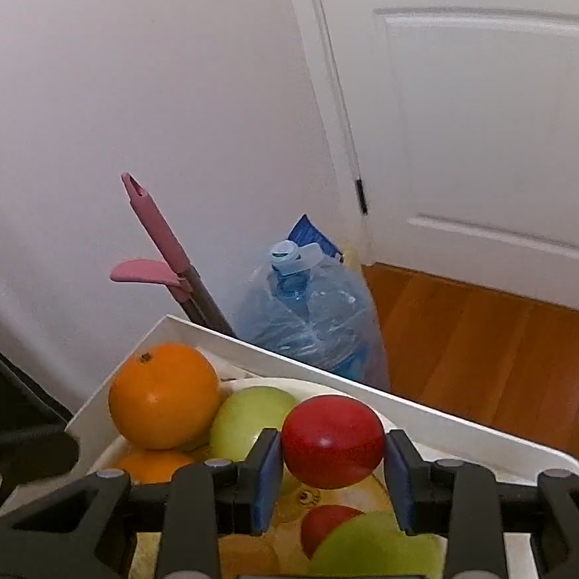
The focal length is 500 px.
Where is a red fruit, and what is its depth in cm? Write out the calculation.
Pixel: (332, 435)
Edges: (332, 395), (332, 488)
Size in the image = 488 - 395 = 93 px
True size ≈ 2.7 cm
Distance = focal length · true size / size in the image = 500 · 2.7 / 93 = 14.5 cm
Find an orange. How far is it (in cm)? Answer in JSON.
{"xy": [163, 399], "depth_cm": 22.1}
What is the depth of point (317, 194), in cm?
129.3
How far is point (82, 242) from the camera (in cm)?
74.8
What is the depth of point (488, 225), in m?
1.21
